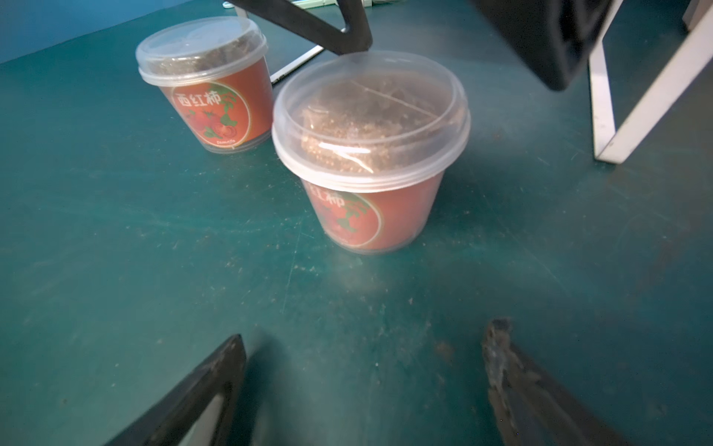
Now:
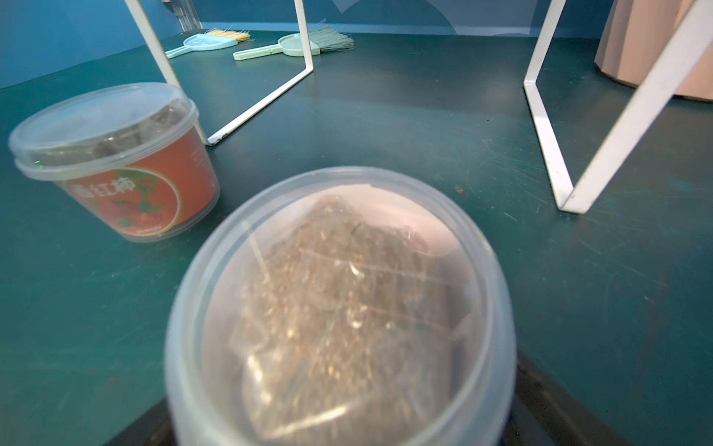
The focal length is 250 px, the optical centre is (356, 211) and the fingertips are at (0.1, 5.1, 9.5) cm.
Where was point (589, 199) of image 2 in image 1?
[629, 147]
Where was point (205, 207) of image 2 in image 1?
[267, 131]
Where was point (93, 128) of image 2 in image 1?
[192, 47]
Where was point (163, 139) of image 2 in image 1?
[242, 61]
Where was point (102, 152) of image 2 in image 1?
[199, 67]
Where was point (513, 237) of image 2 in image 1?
[541, 177]
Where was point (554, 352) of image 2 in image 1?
[560, 264]
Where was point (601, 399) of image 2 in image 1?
[593, 300]
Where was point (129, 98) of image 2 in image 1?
[215, 27]
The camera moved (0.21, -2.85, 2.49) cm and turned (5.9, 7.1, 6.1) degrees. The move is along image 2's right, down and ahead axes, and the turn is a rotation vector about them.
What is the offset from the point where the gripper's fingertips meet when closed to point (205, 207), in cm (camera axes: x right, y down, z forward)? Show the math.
In image 1: (267, 131)
Lens distortion: small, but non-square pixels can throw off triangulation
Depth by eye ≈ 17.0 cm
Right of the camera = (x - centre x) × depth / focal length = (205 - 356) × 17.0 / 250 = -10.3 cm
Down from the camera = (y - centre y) × depth / focal length = (207 - 211) × 17.0 / 250 = -0.3 cm
Offset = (right, down, depth) - fingertips = (-10.3, -0.3, 17.0) - (0.1, 5.1, 9.5) = (-10.4, -5.4, 7.5) cm
Between the fingers? no
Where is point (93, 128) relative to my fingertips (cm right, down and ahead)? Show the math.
In image 1: (192, 47)
Lens distortion: small
Corrected for the turn = (192, 47) rotated by (-5.9, -7.1, -6.1) degrees = (139, 88)
Parallax in x = 139 - 93 = 46 px
Pixels from centre = 139 - 356 = -217 px
Depth = (focal length × move right - pixels from centre × move ahead) / parallax = (250 × 0.21 - (-217) × 2.49) / 46 = (52.5 - (-540.33)) / 46 = 592.83 / 46 = 12.9 cm
Right of the camera ≈ -13.6 cm
Down from the camera ≈ -4.0 cm
Offset = (right, down, depth) - fingertips = (-13.6, -4.0, 12.9) - (0.1, 5.1, 9.5) = (-13.7, -9.1, 3.4) cm
Between the fingers? no
